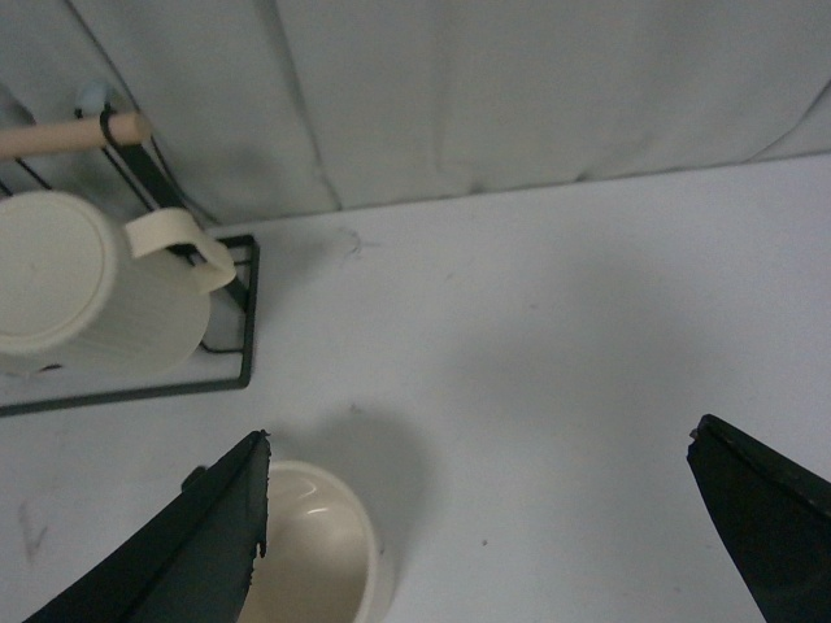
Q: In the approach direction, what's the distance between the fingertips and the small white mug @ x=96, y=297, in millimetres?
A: 121 millimetres.
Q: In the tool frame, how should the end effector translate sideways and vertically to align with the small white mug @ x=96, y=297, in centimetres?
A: Left by 14.7 centimetres / down by 3.4 centimetres.
